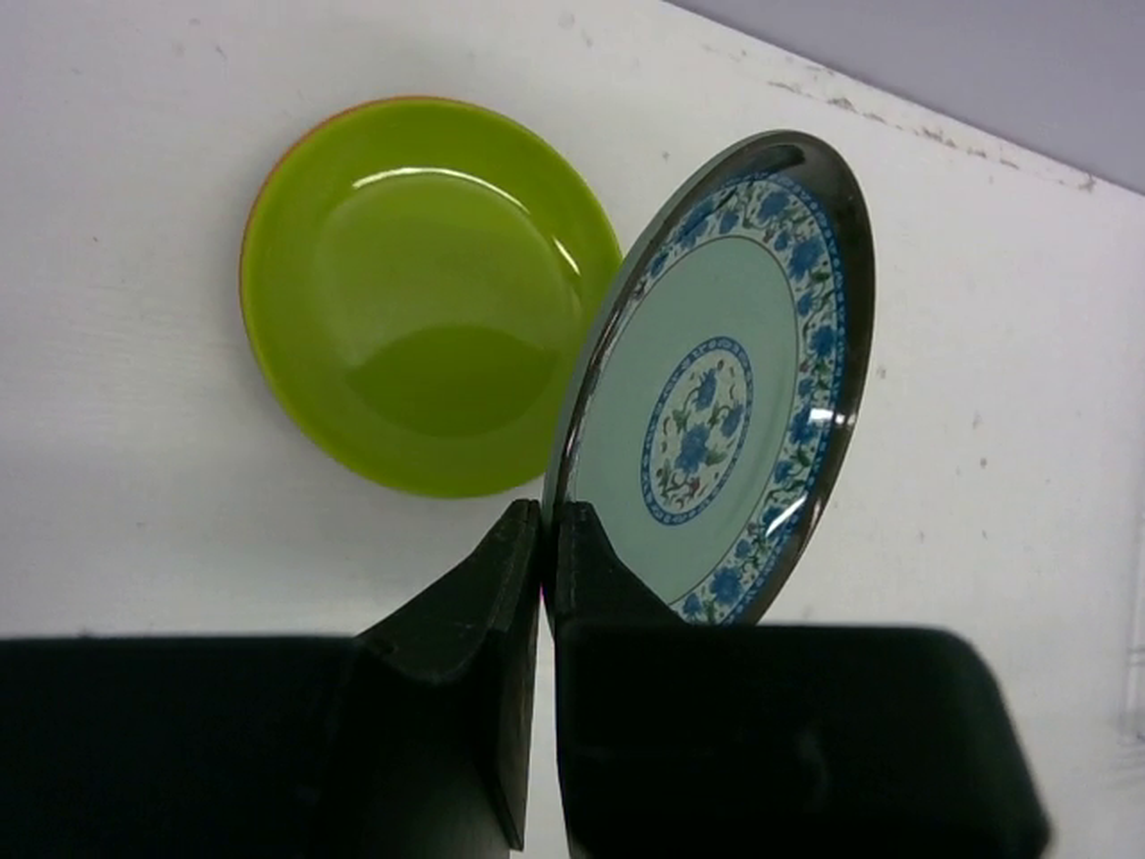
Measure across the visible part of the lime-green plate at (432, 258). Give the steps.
True size ≈ 14.6 cm
Edges: (350, 465), (483, 110)
Apparent size = √((483 - 350)² + (465 - 110)²) = 379 px
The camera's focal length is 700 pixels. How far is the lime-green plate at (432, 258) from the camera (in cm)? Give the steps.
Depth = focal length · true size / apparent size = 700 · 14.6 / 379 = 27.0 cm
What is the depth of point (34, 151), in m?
0.232
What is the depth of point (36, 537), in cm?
23.7
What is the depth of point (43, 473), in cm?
23.7
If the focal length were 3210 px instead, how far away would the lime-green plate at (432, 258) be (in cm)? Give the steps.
Depth = focal length · true size / apparent size = 3210 · 14.6 / 379 = 123.7 cm
